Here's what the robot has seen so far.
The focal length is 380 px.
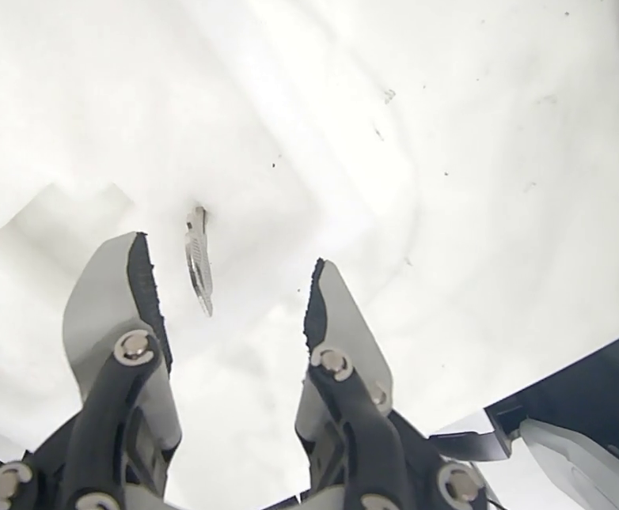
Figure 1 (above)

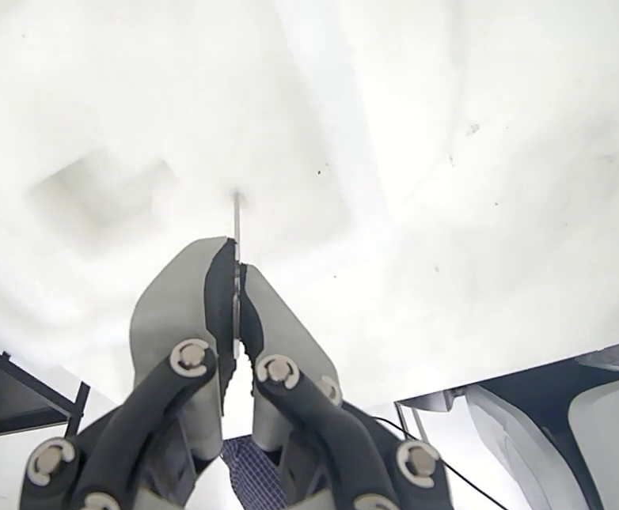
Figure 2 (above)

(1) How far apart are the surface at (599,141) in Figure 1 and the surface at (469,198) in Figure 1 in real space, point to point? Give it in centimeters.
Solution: About 6.9 cm.
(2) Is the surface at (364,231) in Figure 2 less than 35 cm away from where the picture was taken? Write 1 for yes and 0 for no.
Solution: 1
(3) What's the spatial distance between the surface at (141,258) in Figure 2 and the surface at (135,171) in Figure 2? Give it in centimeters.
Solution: About 4.0 cm.
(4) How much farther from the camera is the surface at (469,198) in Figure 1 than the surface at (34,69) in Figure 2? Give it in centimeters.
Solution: 10.8 cm.
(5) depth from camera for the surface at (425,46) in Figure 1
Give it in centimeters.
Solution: About 16.5 cm.
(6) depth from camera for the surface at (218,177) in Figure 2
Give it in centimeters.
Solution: About 14.0 cm.
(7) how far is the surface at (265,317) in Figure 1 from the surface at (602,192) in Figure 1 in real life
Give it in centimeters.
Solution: About 19.3 cm.
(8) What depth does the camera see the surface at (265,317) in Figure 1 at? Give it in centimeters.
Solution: About 21.3 cm.
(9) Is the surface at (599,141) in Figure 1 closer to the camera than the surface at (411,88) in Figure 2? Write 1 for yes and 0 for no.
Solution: 0
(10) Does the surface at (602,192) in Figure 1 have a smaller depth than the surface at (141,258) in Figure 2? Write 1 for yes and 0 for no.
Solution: 0
